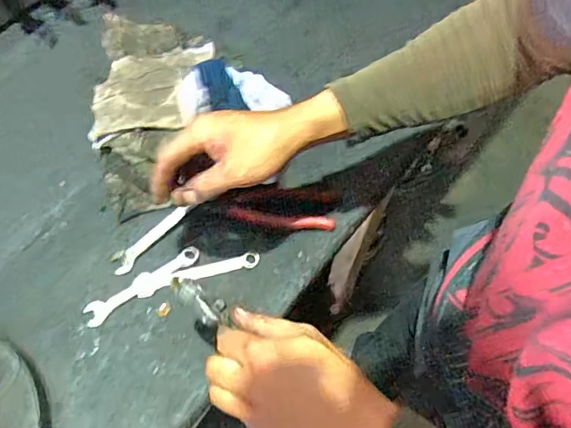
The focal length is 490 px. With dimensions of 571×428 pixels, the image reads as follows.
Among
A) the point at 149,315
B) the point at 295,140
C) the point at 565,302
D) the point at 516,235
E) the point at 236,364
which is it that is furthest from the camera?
the point at 149,315

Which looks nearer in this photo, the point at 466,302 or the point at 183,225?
the point at 466,302

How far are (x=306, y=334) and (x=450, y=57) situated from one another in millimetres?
268

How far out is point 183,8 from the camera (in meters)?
0.761

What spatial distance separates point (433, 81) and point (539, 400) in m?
0.264

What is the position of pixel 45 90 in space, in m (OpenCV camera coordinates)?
(-0.351, -0.181, 0.714)

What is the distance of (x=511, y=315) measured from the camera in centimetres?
33.9

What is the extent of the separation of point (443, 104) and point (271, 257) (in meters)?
0.271

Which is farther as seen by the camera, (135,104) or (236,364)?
(135,104)

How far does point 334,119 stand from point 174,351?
1.025ft

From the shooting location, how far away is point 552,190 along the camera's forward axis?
0.294 m

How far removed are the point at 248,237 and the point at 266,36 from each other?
0.324 meters

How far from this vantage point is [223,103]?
0.658m

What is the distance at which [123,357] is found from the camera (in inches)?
21.38

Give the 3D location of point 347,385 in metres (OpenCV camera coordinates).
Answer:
(0.046, 0.128, 0.367)

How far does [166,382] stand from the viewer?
21.00 inches

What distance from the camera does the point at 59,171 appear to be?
647 millimetres

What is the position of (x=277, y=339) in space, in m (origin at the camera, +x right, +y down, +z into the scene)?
(-0.006, 0.097, 0.379)

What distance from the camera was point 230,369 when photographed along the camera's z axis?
0.374 m

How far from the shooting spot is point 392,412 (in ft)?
1.175

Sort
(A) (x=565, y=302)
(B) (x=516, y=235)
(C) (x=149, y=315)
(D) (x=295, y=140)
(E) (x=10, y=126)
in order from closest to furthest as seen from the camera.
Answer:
(A) (x=565, y=302), (B) (x=516, y=235), (D) (x=295, y=140), (C) (x=149, y=315), (E) (x=10, y=126)

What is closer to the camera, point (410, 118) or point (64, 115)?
point (410, 118)

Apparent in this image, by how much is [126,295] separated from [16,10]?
0.490 metres
